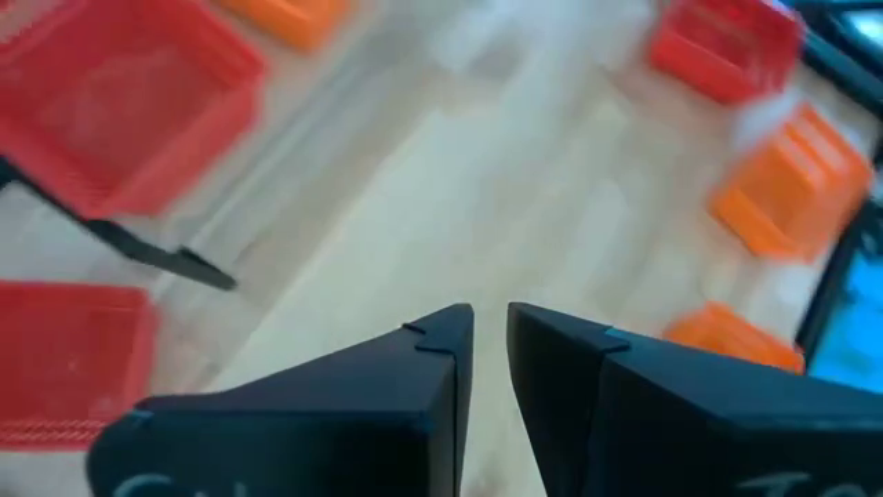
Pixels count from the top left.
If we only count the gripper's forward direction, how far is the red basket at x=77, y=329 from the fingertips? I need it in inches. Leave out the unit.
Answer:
8.3
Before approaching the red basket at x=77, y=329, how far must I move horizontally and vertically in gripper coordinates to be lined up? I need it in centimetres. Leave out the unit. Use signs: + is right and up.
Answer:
-30.2, -12.0
